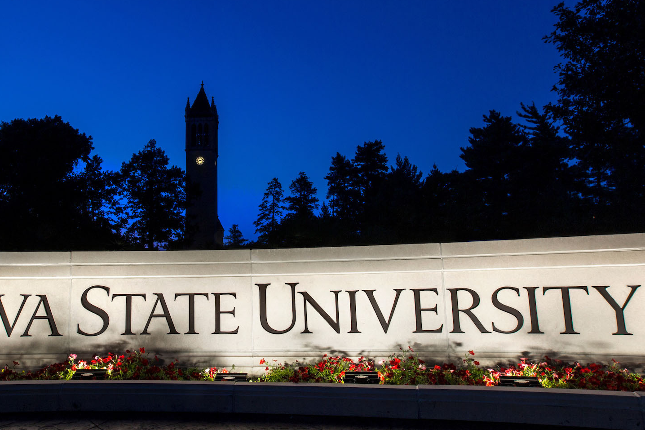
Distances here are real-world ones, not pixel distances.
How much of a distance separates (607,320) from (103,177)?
39565mm

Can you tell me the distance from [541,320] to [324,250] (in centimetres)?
336

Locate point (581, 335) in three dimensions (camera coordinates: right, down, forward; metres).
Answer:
(3.65, 1.71, 8.41)

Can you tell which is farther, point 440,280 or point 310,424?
point 440,280

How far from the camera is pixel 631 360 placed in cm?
822

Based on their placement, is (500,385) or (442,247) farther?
(442,247)

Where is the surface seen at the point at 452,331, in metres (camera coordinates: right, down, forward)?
(1.92, 1.76, 8.69)

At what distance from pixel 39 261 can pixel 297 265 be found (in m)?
4.44

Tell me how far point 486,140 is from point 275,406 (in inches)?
2121

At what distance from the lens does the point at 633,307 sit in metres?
8.33

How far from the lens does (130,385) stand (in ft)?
23.5

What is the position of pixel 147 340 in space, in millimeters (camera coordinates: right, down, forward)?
(-2925, 2090, 8886)

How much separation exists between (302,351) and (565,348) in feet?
12.5

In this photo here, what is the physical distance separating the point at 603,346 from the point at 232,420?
5305 mm

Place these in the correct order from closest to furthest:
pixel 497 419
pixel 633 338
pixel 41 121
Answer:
1. pixel 497 419
2. pixel 633 338
3. pixel 41 121

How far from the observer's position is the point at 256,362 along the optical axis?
8848 millimetres

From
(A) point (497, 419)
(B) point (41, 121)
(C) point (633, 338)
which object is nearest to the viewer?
(A) point (497, 419)

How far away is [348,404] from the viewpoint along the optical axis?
6998 millimetres

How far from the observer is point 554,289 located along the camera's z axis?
336 inches

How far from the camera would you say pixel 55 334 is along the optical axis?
8.80 meters

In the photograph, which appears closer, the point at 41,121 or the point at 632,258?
the point at 632,258

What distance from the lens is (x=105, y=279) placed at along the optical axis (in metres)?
9.04

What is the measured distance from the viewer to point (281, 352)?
29.1 ft
